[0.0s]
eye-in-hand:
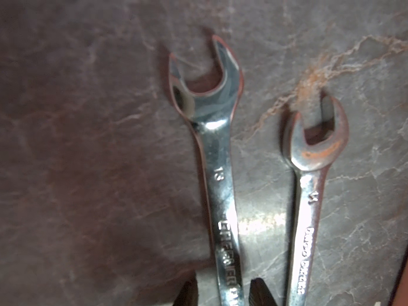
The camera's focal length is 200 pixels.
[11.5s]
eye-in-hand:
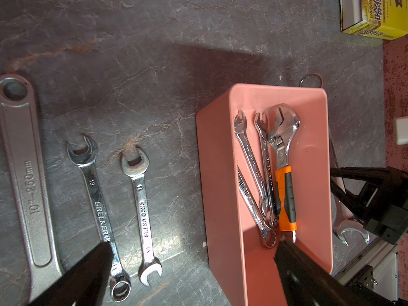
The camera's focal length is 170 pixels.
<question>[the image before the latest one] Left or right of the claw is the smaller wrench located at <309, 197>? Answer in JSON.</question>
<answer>{"result": "right"}</answer>
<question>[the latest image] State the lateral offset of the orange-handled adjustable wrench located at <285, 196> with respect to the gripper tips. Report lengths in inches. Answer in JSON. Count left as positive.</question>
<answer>{"left_in": -5.6}</answer>
